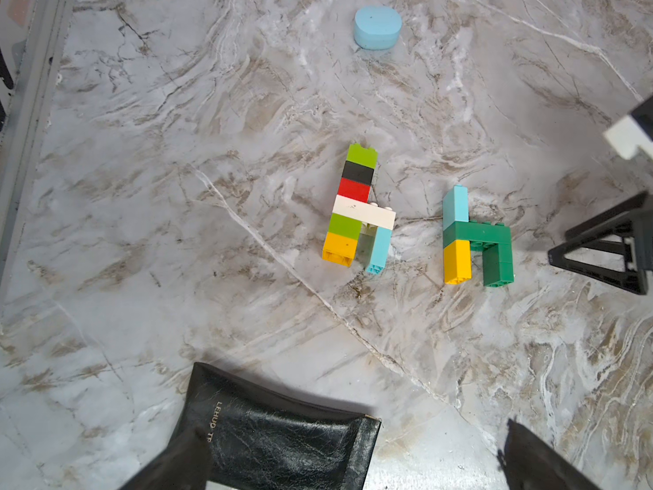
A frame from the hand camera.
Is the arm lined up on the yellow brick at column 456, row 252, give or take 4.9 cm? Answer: No
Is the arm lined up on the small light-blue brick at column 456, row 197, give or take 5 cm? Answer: No
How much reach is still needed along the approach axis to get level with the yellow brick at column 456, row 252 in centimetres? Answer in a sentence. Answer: Ignoring sideways offset, the yellow brick at column 456, row 252 is ahead of the fingertips along the tool axis by 22.6 cm.
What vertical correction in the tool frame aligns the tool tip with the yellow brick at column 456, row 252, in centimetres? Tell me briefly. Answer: It's 3.7 cm down in the gripper's frame.
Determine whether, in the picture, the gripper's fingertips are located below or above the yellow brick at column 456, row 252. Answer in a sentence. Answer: The gripper's fingertips appear below the yellow brick at column 456, row 252 in the picture.
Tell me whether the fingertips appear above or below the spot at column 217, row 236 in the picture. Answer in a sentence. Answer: The fingertips appear below the spot at column 217, row 236 in the picture.
